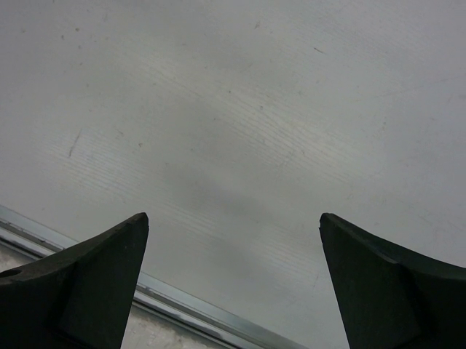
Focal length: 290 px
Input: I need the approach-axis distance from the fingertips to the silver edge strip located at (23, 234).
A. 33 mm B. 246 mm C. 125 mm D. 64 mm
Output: D
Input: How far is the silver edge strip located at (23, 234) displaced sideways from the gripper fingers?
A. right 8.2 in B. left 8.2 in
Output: B
